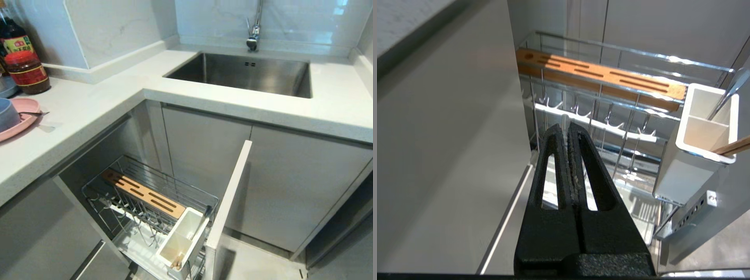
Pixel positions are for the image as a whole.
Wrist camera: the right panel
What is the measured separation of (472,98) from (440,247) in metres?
0.179

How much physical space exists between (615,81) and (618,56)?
0.228 metres

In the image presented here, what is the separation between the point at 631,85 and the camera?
0.488 m

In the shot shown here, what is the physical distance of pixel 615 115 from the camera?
54.4 cm

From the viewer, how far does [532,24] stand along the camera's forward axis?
23.45 inches

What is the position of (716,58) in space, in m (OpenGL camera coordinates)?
(0.361, 0.194, -0.637)

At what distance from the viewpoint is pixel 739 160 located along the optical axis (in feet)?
1.585

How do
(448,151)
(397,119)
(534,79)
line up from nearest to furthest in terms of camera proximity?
(397,119), (448,151), (534,79)

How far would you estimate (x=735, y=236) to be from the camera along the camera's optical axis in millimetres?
852

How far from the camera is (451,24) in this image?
0.223 m

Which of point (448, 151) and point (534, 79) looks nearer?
point (448, 151)

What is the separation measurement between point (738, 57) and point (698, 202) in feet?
1.147

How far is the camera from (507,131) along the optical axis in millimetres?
397

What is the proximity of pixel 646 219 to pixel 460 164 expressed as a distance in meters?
0.618

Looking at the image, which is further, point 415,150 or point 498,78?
point 498,78

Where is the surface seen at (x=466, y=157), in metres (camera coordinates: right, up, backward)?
(-0.117, -0.021, -0.295)

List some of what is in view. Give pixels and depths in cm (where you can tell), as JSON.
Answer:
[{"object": "metal utensil handle", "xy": [730, 90]}, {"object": "pull-out dish rack", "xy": [603, 116], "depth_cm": 55.7}]

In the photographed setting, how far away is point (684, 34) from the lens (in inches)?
24.02
